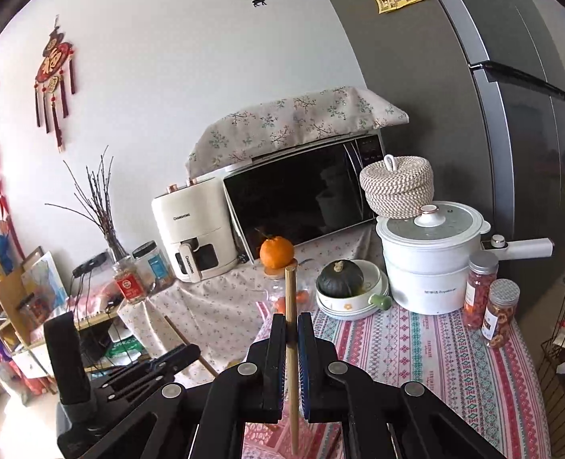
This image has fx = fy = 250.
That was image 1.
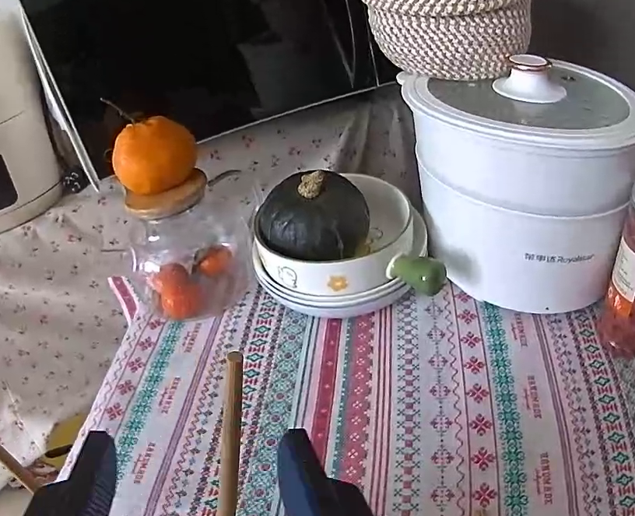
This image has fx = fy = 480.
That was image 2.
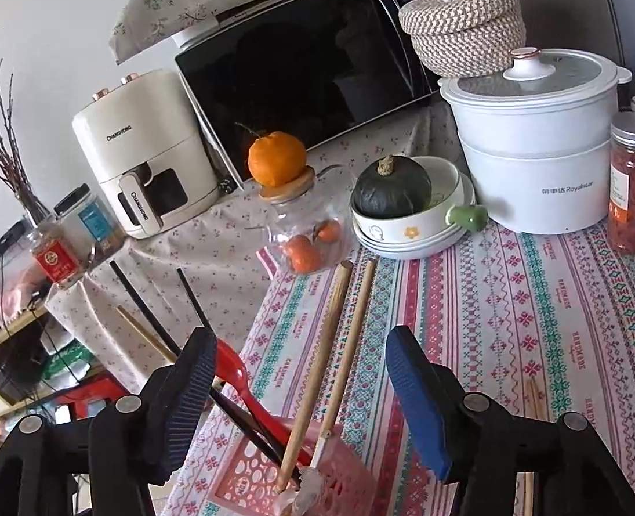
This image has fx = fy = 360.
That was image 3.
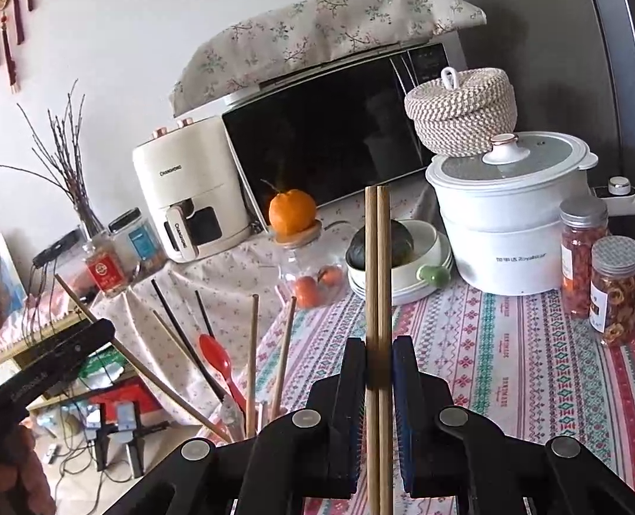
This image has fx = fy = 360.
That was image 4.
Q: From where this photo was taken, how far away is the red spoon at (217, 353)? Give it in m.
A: approx. 0.335 meters
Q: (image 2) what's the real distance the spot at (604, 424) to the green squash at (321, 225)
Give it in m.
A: approx. 0.284 meters
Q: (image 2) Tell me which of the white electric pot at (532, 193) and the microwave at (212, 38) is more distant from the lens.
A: the microwave
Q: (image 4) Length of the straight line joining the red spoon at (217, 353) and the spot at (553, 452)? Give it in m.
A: approx. 0.319 meters
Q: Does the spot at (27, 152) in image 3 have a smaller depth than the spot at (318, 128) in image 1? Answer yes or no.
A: no
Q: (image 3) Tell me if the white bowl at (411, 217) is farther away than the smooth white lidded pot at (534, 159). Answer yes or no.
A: yes
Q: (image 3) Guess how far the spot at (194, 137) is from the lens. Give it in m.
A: approx. 0.608 meters
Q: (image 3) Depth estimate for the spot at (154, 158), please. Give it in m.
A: approx. 0.563 meters
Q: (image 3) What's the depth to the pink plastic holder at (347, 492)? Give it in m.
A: approx. 0.213 meters
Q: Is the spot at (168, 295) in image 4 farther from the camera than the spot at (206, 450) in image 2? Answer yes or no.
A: yes
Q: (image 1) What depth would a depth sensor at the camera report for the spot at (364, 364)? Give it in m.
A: approx. 0.377 meters
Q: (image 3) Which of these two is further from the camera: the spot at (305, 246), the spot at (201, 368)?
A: the spot at (305, 246)
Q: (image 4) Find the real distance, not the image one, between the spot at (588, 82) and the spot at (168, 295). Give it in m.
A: approx. 0.952 meters
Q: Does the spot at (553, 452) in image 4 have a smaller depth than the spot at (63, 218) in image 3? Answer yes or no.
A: yes
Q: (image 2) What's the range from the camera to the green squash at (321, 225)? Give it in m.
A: approx. 0.404 meters
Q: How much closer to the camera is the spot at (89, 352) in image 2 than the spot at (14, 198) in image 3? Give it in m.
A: 0.096 meters
